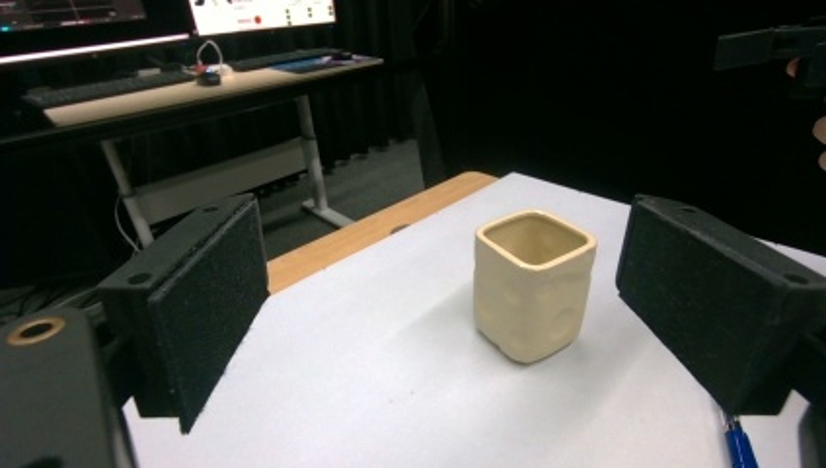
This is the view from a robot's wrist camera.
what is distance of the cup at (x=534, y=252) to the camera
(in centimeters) 40.9 centimeters, roughly.
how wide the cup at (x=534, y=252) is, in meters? It's about 0.094 meters across.
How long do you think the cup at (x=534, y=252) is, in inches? My estimate is 5.3 inches.
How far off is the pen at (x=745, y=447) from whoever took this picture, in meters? I'd estimate 0.285 meters.
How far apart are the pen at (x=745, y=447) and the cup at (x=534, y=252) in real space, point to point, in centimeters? It's about 20.8 centimeters.
